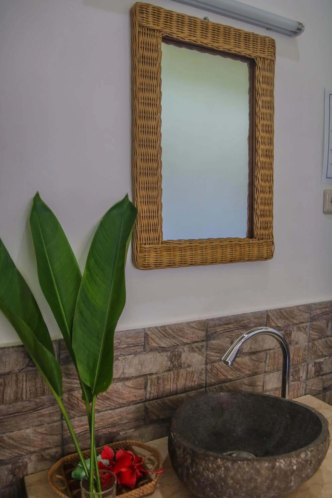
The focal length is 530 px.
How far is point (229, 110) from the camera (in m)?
1.45
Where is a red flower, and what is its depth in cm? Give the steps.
Location: (121, 467)
Endpoints: (98, 463), (162, 471)
Size in pixels = √((162 − 98)² + (471 − 463)²) = 64 px
Real size ≈ 14.3 cm
Depth = focal length × real size ÷ size in pixels = 530 × 14.3 ÷ 64 = 118.4 cm
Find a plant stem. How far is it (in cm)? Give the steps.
Location: (92, 444)
Endpoints: (90, 492), (93, 396)
Size in pixels = √((93 − 90)² + (492 − 396)²) = 96 px
Real size ≈ 20.3 cm
Depth = focal length × real size ÷ size in pixels = 530 × 20.3 ÷ 96 = 112.1 cm
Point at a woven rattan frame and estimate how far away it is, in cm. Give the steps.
Location: (151, 140)
Endpoints: (189, 16), (201, 263)
Size in pixels = √((201 − 189)² + (263 − 16)²) = 247 px
Real size ≈ 62.1 cm
Depth = focal length × real size ÷ size in pixels = 530 × 62.1 ÷ 247 = 133.3 cm
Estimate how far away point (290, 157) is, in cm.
155.4
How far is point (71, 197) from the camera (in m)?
1.25
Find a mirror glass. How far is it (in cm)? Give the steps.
Location: (204, 145)
Endpoints: (201, 52), (206, 237)
Size in pixels = √((206 − 201)² + (237 − 52)²) = 185 px
Real size ≈ 49.4 cm
Depth = focal length × real size ÷ size in pixels = 530 × 49.4 ÷ 185 = 141.5 cm
